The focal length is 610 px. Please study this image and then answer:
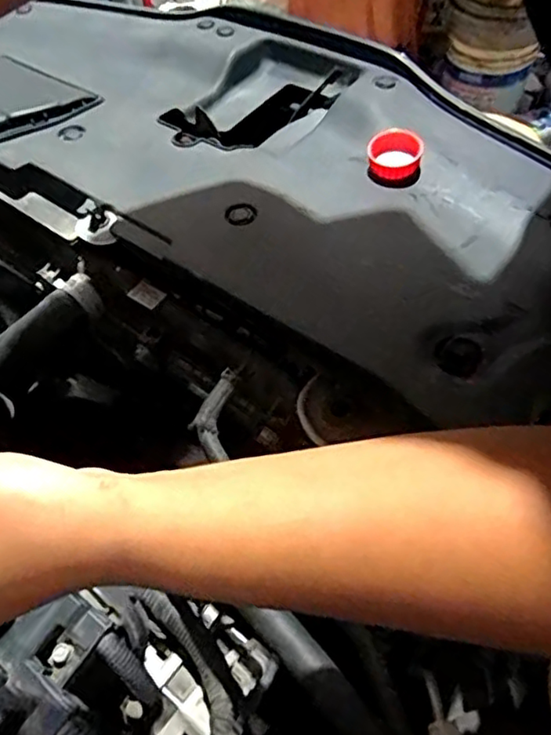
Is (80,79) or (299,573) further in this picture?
(80,79)

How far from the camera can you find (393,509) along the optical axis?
23.1 cm

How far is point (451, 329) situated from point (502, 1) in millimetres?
1268

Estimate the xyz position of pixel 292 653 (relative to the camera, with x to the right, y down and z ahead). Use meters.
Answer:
(0.010, 0.171, 0.373)

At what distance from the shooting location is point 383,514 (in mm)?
231

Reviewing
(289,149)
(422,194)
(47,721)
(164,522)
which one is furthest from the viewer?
(289,149)

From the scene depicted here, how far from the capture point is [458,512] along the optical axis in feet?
0.756

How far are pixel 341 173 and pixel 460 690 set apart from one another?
45.9 centimetres

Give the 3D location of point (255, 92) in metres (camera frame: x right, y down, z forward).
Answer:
(-0.021, -0.293, 0.648)

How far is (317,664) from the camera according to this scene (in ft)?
1.198

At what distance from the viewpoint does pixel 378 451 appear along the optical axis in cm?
25.9

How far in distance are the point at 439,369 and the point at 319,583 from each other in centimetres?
21.5

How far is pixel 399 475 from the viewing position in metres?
0.243

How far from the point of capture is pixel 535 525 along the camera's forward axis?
22.9cm

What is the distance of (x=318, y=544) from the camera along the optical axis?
0.743 ft

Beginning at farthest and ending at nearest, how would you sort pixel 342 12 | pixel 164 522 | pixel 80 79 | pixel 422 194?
pixel 342 12 > pixel 80 79 > pixel 422 194 > pixel 164 522

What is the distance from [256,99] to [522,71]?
47.15 inches

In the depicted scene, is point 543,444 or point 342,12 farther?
point 342,12

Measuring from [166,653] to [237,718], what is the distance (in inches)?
3.14

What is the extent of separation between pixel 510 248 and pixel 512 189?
0.066 metres

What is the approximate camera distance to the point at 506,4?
1.346 m

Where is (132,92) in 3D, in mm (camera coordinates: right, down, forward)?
(-152, -293, 643)

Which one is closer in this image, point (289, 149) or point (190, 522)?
point (190, 522)
